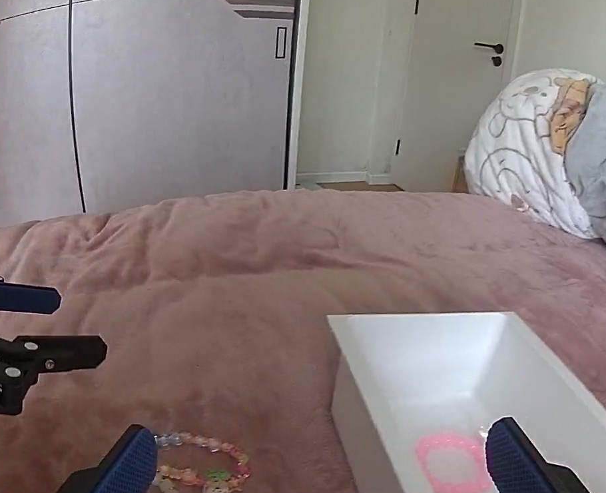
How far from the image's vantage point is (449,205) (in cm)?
73.5

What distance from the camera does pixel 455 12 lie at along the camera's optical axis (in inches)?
73.97

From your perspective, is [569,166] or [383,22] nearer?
[569,166]

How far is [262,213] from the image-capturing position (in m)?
0.59

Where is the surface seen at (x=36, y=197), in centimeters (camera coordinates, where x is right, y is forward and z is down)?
(-114.2, 149.1, -25.2)

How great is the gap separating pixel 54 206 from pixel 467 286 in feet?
5.47

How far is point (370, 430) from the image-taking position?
233 mm

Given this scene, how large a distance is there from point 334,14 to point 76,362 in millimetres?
2402

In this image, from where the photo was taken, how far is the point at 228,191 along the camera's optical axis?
179.7 cm

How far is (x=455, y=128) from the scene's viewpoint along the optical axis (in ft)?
6.71

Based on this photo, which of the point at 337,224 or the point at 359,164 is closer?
the point at 337,224

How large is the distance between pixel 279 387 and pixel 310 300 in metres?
0.14

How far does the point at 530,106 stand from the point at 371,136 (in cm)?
184.6

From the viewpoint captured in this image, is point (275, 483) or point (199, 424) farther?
point (199, 424)

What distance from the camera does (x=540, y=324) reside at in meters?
0.47

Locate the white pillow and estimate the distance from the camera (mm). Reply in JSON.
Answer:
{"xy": [517, 157], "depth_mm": 792}

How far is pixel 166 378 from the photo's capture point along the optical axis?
33.9 centimetres

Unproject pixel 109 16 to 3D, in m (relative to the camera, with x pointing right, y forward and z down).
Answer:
(-0.750, 1.287, -0.925)
